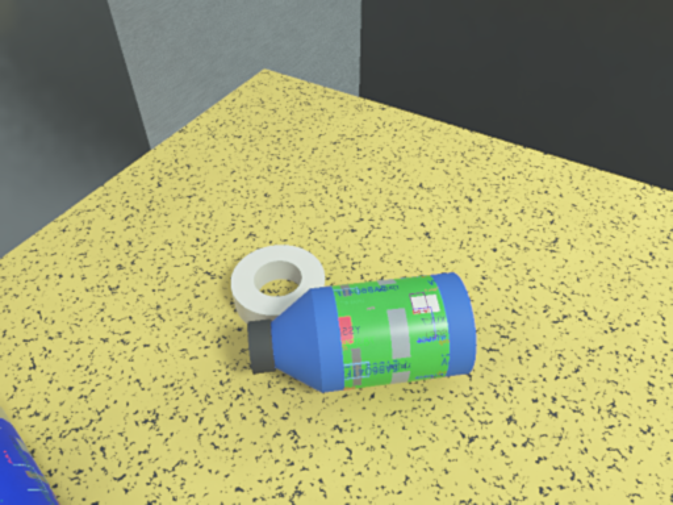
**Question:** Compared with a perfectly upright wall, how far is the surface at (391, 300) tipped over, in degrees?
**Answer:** about 88 degrees

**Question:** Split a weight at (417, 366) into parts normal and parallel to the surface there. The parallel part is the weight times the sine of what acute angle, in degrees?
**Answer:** about 80 degrees

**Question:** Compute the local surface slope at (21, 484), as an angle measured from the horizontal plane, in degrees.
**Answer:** about 54 degrees

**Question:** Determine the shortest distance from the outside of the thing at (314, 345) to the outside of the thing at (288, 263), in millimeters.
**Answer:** about 6 millimetres

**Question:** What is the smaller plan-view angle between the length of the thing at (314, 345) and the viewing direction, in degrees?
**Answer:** about 82 degrees

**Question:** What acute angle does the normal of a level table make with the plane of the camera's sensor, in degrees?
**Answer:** about 46 degrees

